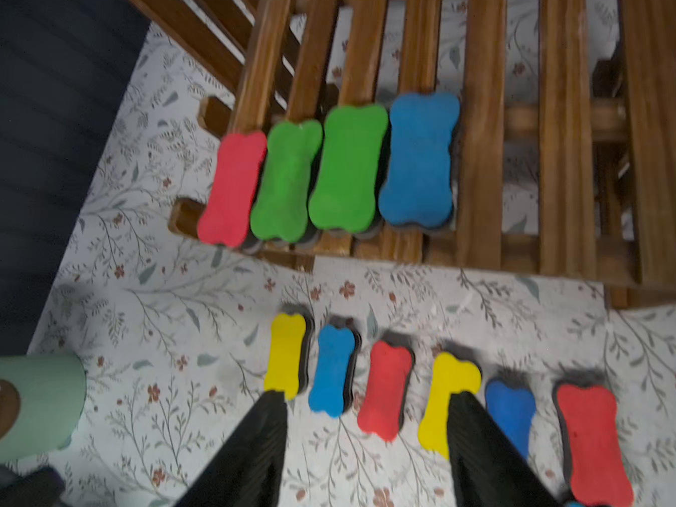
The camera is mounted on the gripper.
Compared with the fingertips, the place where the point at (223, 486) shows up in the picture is lower.
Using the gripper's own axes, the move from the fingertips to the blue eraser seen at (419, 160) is 2.5 centimetres to the right, 3.2 centimetres up and 11.0 centimetres forward.
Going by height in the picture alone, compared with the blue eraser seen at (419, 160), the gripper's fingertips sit lower.
